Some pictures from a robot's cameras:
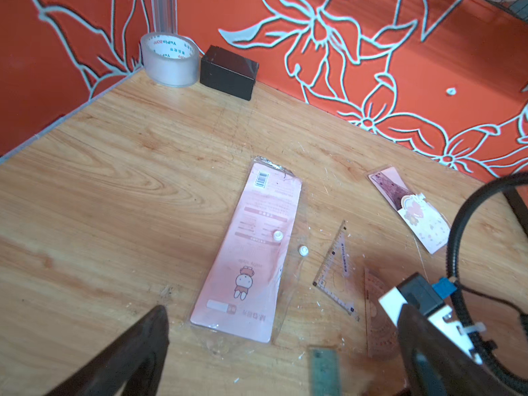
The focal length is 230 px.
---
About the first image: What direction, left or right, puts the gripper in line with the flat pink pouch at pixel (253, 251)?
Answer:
Left
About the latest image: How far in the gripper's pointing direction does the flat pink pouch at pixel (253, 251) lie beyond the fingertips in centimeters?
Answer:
15.1 cm
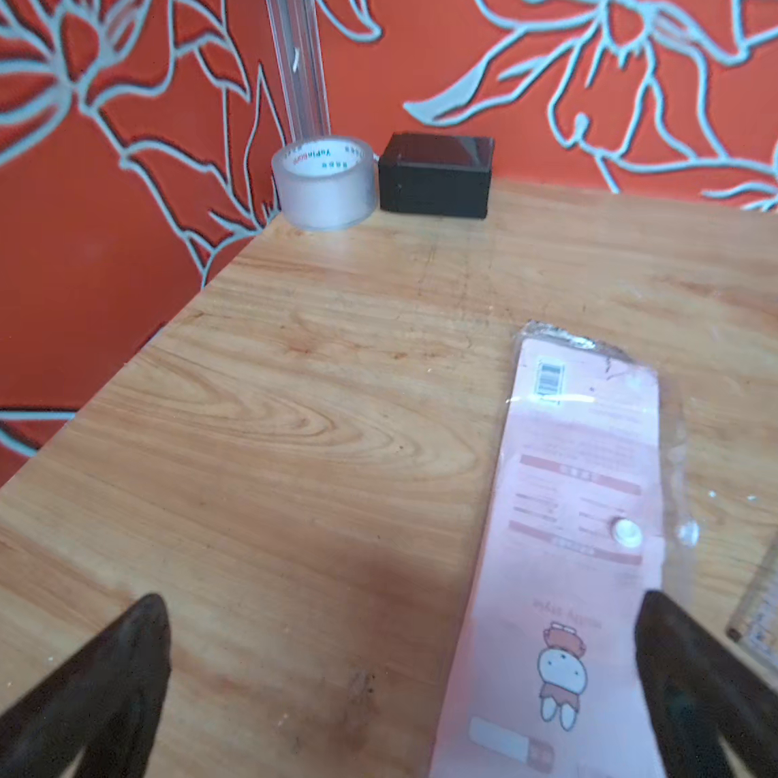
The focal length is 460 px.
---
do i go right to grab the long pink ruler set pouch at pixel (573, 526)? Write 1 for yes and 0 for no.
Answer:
1
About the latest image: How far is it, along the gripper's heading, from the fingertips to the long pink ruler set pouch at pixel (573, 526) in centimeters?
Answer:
9.6 cm
